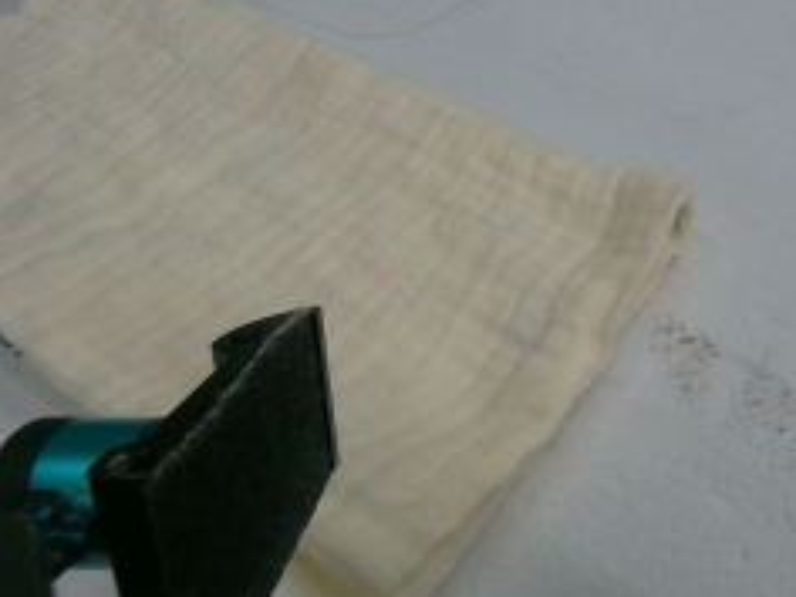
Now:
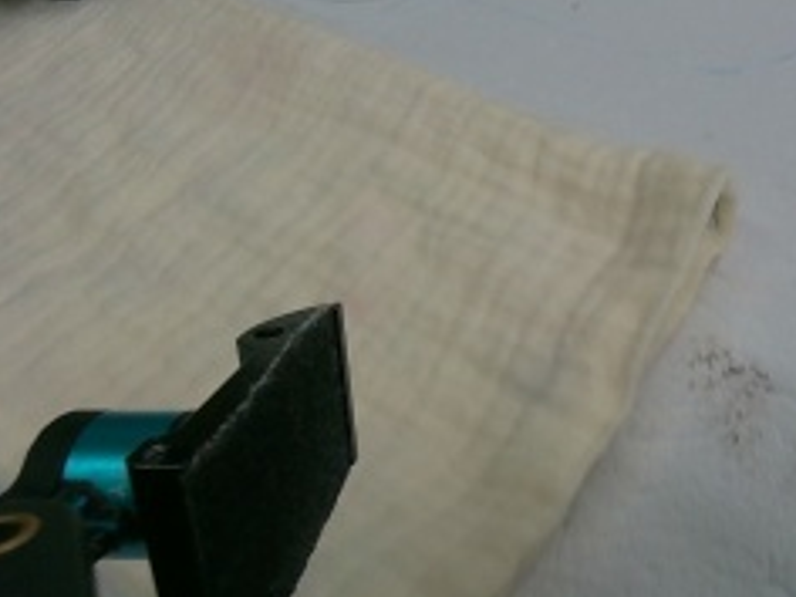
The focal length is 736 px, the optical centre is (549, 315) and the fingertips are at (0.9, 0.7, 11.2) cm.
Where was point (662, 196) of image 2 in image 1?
[637, 202]
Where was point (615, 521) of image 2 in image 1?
[591, 444]
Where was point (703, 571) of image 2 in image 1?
[661, 482]
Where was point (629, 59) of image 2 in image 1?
[609, 100]
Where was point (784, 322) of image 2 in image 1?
[727, 306]
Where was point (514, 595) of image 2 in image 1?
[510, 494]
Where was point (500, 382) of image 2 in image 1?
[502, 335]
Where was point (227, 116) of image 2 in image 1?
[262, 117]
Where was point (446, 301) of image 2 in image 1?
[457, 273]
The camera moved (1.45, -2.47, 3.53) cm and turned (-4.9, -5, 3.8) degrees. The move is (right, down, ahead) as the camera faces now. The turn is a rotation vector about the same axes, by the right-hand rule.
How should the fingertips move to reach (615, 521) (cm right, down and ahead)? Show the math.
Same point in image 1: (591, 444)
Lens distortion: small
With the camera's turn undone = (591, 444) rotated by (4.9, 5, -3.8) degrees = (661, 376)
Shift in y = 376 − 521 = -145 px
Pixels from centre = 376 − 315 = 61 px
Depth = (focal length × move down − pixels from centre × move ahead) ÷ shift = (736 × (-2.47) − 61 × 3.53) ÷ (-145) = (-1817.92 − 215.33) ÷ (-145) = -2033.25 ÷ (-145) = 14.0 cm
Right of the camera = (x − centre x) × depth ÷ focal length = (615 − 549) × 14.0 ÷ 736 = 1.3 cm
Down from the camera = (y − centre y) × depth ÷ focal length = (521 − 315) × 14.0 ÷ 736 = 3.9 cm
From the fingertips = (right, down, depth) − fingertips = (1.3, 3.9, 14.0) − (0.9, 0.7, 11.2) = (0.4, 3.2, 2.8) cm
Between the fingers? no
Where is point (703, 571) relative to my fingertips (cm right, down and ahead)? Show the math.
Same point in image 1: (661, 482)
Lens distortion: small
With the camera's turn undone = (661, 482) rotated by (4.9, 5, -3.8) degrees = (734, 409)
Shift in y = 409 − 571 = -162 px
Pixels from centre = 409 − 315 = 94 px
Depth = (focal length × move down − pixels from centre × move ahead) ÷ shift = (736 × (-2.47) − 94 × 3.53) ÷ (-162) = (-1817.92 − 331.82) ÷ (-162) = -2149.74 ÷ (-162) = 13.3 cm
Right of the camera = (x − centre x) × depth ÷ focal length = (703 − 549) × 13.3 ÷ 736 = 2.8 cm
Down from the camera = (y − centre y) × depth ÷ focal length = (571 − 315) × 13.3 ÷ 736 = 4.6 cm
From the fingertips = (right, down, depth) − fingertips = (2.8, 4.6, 13.3) − (0.9, 0.7, 11.2) = (1.9, 3.9, 2.1) cm
Between the fingers? no
